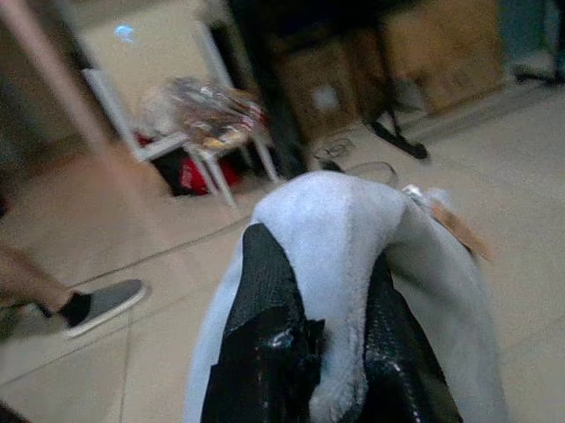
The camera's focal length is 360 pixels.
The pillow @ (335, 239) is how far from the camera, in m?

0.064

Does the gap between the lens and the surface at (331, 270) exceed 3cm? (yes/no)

yes

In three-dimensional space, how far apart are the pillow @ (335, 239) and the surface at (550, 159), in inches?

45.1

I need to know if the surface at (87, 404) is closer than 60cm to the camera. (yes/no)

no

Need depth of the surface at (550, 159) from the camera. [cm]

95.6

